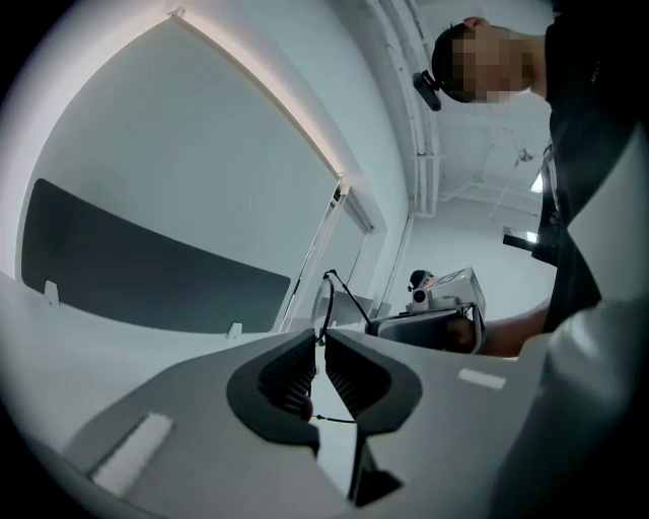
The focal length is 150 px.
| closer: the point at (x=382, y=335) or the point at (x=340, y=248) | The point at (x=382, y=335) |
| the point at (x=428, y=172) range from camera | 5.5 feet |
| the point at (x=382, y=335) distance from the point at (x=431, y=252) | 8.2 feet |
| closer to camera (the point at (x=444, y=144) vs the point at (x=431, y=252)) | The point at (x=444, y=144) |
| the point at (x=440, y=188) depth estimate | 6.5 feet |
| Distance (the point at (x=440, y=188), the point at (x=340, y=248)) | 6.9 feet |
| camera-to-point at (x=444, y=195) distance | 6.7 feet |
